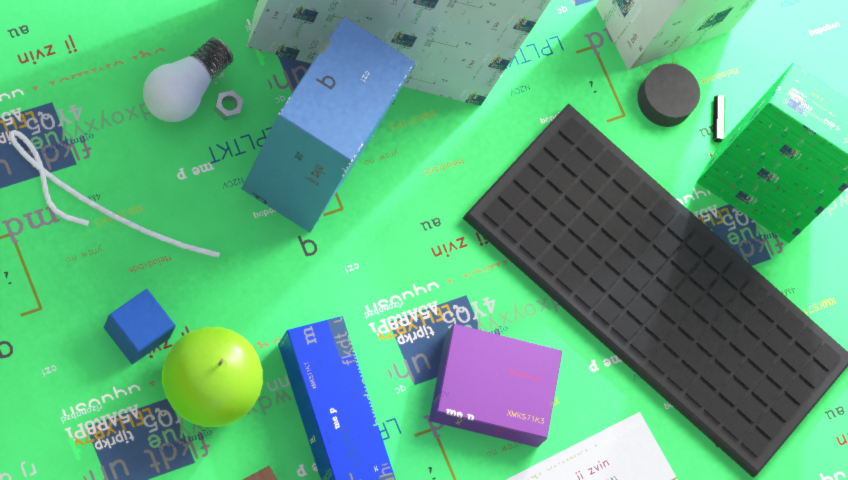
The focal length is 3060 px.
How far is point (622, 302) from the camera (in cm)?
236.2
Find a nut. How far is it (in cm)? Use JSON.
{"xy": [231, 98], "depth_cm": 235.7}
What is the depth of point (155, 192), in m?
2.324
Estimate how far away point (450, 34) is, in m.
2.291
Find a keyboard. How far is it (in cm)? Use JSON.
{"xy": [659, 289], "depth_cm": 237.2}
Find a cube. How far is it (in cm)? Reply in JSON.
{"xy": [139, 326], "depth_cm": 225.1}
